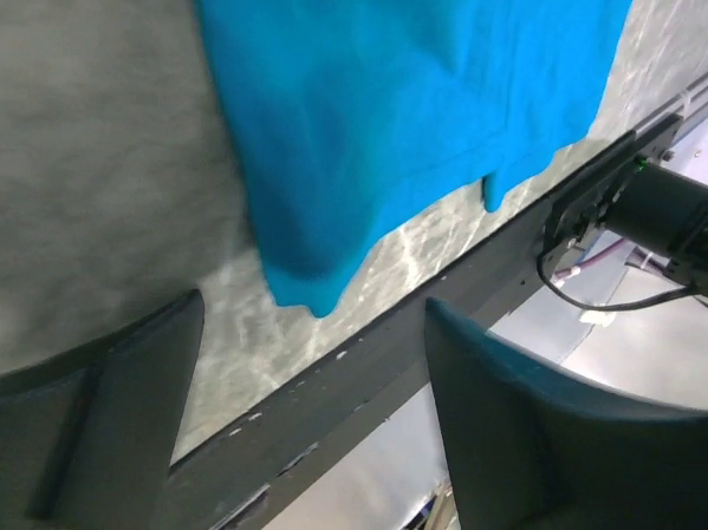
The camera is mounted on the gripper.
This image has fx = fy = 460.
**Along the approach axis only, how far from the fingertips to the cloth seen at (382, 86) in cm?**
Projected onto the approach axis, the distance from the fingertips to the cloth comes to 5.5 cm.

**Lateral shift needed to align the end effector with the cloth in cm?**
Relative to the jaws, the side-to-side position of the cloth is 2.2 cm to the right.

